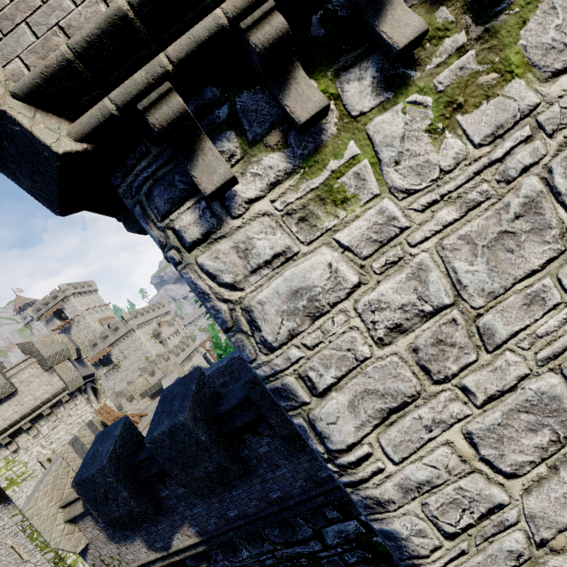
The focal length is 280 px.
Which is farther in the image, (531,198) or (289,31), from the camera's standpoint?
(531,198)

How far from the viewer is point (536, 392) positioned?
2773 millimetres

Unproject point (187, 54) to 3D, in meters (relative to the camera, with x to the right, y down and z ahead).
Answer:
(-0.73, -1.74, 2.15)

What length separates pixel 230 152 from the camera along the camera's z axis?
258 centimetres

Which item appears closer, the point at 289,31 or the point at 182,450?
the point at 289,31

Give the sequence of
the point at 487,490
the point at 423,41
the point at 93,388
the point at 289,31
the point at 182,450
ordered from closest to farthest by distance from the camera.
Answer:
1. the point at 289,31
2. the point at 423,41
3. the point at 487,490
4. the point at 182,450
5. the point at 93,388

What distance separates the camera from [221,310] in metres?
2.78

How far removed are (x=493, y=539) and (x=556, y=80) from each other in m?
4.46

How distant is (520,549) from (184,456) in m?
5.45

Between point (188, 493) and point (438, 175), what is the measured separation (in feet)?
27.0

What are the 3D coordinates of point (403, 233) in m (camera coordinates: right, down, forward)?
(1.12, -0.47, 2.64)

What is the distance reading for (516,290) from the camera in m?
2.69

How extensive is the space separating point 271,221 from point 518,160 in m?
2.32

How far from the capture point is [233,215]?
2631 mm

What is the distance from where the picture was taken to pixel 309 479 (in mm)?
6004

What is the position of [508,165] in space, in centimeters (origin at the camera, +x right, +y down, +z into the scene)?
(205, -108, 259)

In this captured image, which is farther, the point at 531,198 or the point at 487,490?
the point at 487,490

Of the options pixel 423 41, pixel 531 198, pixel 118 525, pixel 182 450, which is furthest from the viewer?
pixel 118 525

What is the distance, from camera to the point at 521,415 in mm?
2793

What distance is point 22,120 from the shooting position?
2.03m

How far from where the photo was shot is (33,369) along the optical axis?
1580 centimetres

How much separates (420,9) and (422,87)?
649 mm

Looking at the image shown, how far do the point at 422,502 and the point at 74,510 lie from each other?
370 inches
